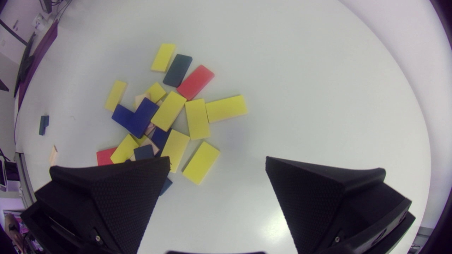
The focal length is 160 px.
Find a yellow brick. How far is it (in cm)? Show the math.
Pixel: (200, 162)
Endpoints: (192, 157), (209, 168)
Size in the image = sqrt((209 - 192)^2 + (168 - 157)^2) = 20 px
True size: about 2.1 cm
Depth = focal length * true size / size in the image = 160 * 2.1 / 20 = 16.8 cm
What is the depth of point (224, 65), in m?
0.185
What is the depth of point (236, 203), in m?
0.153
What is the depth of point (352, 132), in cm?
16.0
